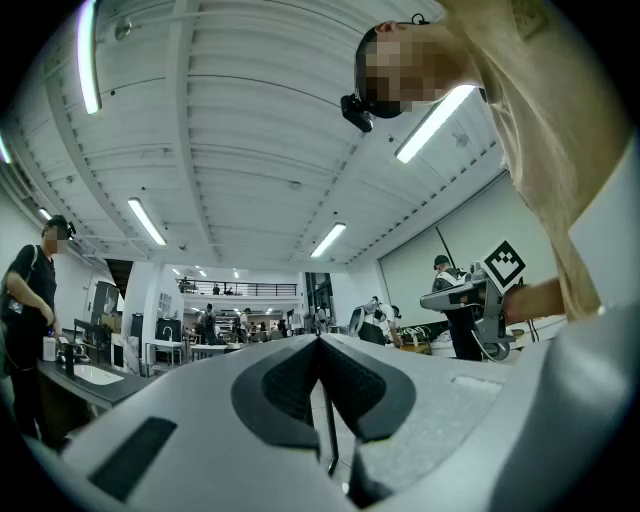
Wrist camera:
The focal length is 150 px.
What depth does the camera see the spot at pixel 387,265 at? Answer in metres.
4.20m
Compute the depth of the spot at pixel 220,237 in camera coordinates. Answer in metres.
2.98m
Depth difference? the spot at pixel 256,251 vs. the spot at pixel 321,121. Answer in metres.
2.38m
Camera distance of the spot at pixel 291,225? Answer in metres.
3.11m
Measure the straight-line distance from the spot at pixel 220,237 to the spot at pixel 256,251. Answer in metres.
1.01m
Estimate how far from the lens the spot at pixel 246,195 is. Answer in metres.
2.18m
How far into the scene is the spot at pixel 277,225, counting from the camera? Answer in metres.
3.03m
